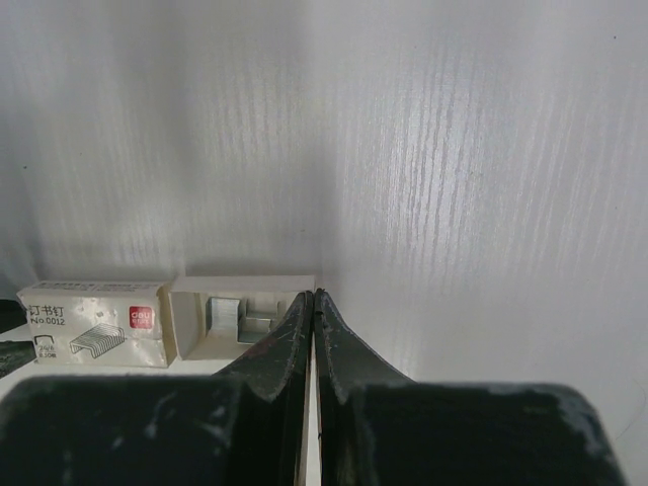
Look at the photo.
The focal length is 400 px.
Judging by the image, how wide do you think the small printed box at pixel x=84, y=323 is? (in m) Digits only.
0.032
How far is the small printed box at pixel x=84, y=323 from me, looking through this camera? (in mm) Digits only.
148
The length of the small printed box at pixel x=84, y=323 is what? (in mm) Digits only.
54
